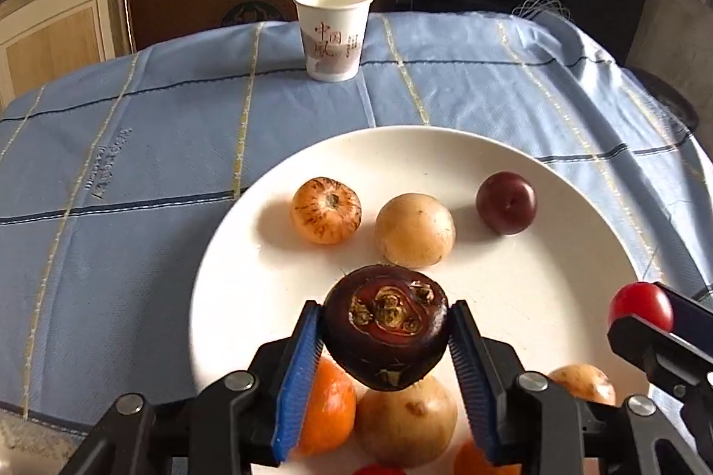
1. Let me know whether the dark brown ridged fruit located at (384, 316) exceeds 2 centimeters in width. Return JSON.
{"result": true}
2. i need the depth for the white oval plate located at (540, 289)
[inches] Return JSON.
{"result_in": 8.7}
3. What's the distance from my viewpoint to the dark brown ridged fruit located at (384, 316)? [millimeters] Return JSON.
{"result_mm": 111}
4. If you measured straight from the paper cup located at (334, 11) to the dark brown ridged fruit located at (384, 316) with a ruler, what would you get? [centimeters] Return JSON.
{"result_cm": 27.1}
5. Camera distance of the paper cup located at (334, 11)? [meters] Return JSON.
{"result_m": 0.282}
